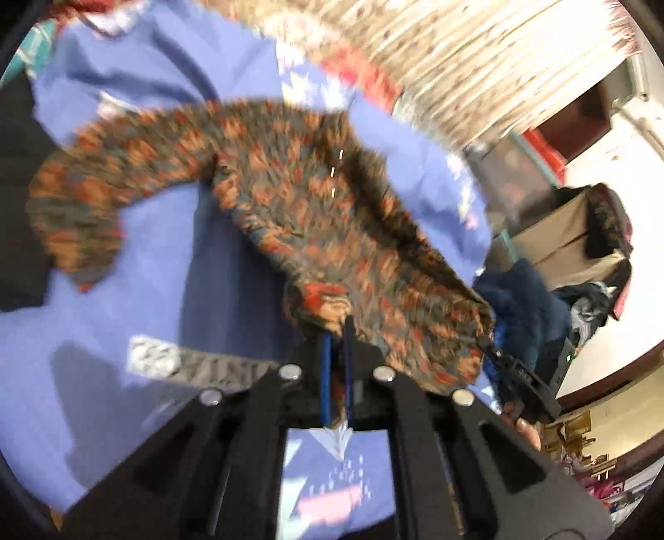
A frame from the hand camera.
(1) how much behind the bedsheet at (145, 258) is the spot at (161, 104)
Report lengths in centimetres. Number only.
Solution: 8.1
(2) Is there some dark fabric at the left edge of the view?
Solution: Yes, there is.
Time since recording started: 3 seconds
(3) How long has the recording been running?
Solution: 3 seconds
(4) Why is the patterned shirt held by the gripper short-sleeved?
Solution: It actually has a long sleeve, which is stretched out to the left.
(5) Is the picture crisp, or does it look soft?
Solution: The picture looks rather soft and blurry, with little fine detail.
